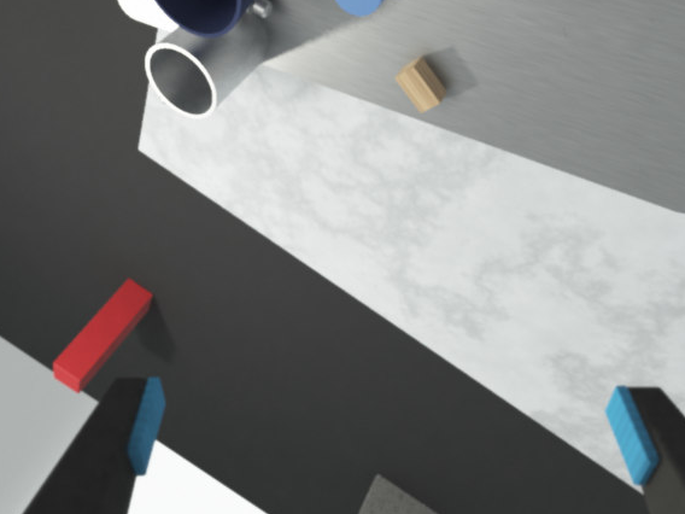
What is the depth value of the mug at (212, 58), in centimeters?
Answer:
51.6 cm.
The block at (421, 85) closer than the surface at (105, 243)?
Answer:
Yes.
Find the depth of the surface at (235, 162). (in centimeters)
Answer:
71.6 cm.
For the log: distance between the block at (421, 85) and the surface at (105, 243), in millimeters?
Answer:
2348 mm.
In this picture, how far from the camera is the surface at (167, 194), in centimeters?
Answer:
214.0 cm.
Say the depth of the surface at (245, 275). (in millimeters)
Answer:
2285 mm.
